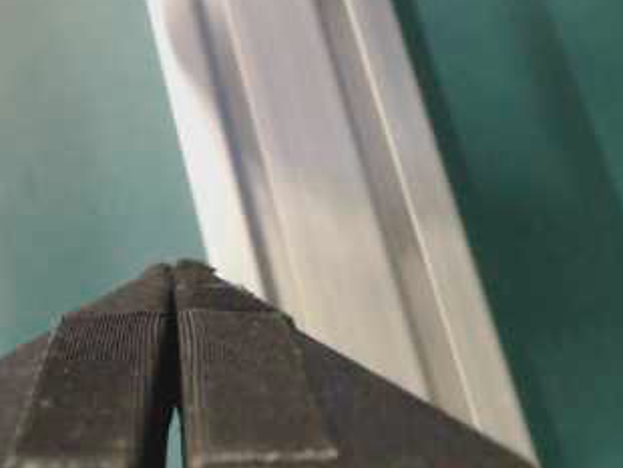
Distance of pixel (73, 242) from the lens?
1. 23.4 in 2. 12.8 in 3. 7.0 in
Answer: 2
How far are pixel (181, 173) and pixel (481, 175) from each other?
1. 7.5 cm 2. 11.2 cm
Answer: 1
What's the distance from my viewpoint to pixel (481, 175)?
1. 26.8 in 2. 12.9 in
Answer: 2
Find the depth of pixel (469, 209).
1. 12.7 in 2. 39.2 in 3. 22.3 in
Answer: 1
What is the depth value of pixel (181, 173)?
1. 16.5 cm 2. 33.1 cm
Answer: 2
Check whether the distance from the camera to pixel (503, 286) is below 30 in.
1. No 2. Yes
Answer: 2
